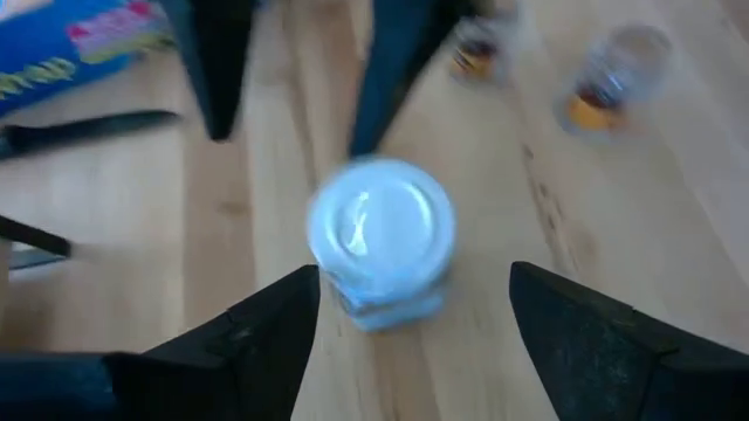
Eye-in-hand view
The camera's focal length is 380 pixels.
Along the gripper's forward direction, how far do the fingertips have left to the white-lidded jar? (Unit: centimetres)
1.1
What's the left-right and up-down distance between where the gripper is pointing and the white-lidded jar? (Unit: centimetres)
0.9 left and 1.5 up
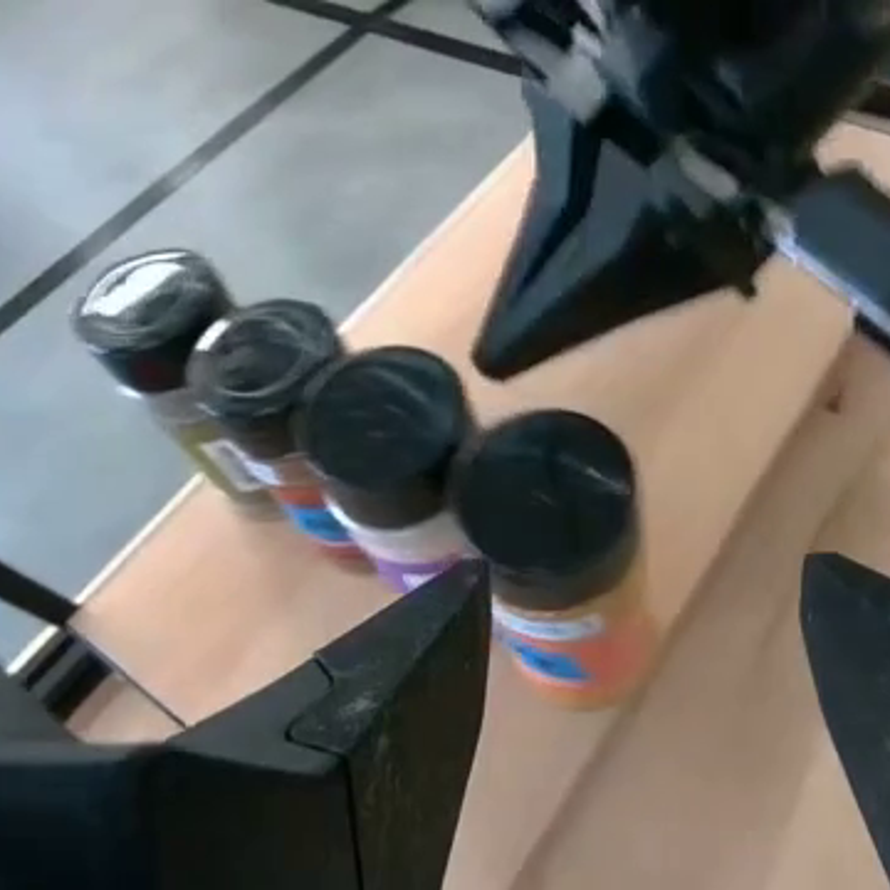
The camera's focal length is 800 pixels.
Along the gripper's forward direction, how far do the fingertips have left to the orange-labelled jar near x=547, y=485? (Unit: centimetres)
7.4
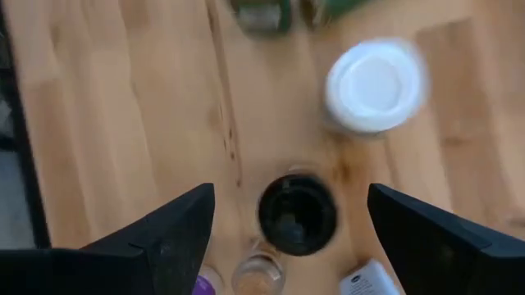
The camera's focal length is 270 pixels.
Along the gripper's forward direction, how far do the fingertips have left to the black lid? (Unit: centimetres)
2.1
